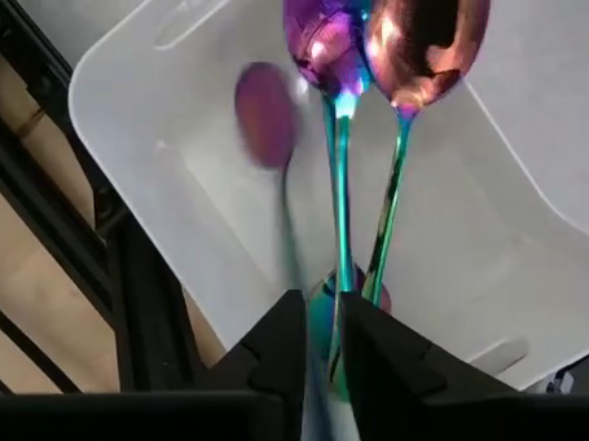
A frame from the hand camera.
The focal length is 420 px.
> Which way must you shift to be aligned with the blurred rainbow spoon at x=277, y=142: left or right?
Left, judging by the image.
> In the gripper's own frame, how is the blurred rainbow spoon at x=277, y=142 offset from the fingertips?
Shift 0.013 meters to the left, 0.023 meters up and 0.154 meters forward.
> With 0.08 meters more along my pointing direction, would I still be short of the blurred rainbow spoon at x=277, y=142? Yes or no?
yes
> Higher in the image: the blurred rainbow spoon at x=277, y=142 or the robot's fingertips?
In the image, the blurred rainbow spoon at x=277, y=142 appears higher than the robot's fingertips.
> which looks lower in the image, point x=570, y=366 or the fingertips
In the image, point x=570, y=366 appears lower than the fingertips.
